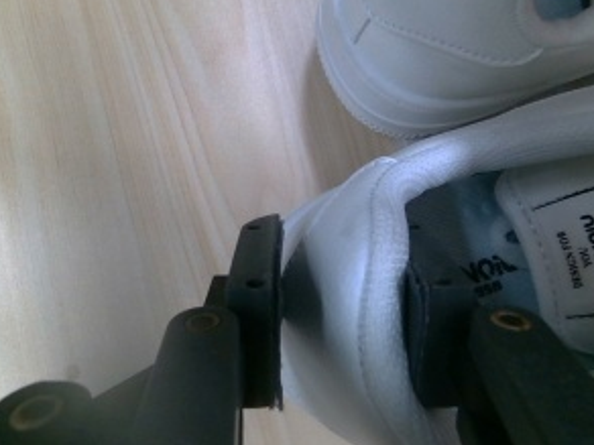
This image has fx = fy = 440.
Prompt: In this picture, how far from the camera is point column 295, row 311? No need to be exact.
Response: Around 4 inches.

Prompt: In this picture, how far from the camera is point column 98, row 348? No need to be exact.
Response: Around 7 inches.

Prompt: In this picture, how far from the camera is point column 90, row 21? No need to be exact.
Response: Around 8 inches.

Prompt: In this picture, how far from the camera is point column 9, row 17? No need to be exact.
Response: Around 8 inches.

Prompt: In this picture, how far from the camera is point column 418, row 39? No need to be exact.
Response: Around 5 inches.

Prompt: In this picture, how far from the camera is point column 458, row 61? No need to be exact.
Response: Around 5 inches.

